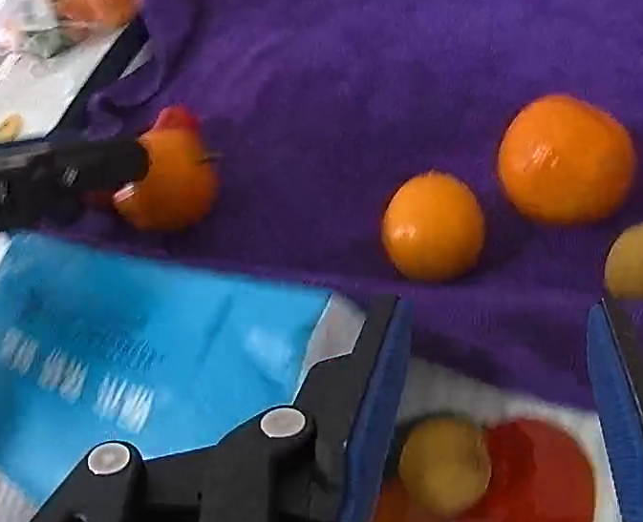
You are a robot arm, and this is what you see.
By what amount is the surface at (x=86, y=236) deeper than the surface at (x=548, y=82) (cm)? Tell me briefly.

Something like 5.9 cm.

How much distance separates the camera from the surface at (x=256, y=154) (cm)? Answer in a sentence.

The surface at (x=256, y=154) sits about 26.6 cm away.

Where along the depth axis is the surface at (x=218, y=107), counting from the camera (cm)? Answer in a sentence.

That's 29.5 cm.

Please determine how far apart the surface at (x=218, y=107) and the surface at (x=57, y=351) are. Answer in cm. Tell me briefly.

Looks like 16.6 cm.

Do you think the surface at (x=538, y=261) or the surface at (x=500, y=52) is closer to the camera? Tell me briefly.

The surface at (x=538, y=261).

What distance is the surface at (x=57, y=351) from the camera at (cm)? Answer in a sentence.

I'd estimate 17.0 cm.

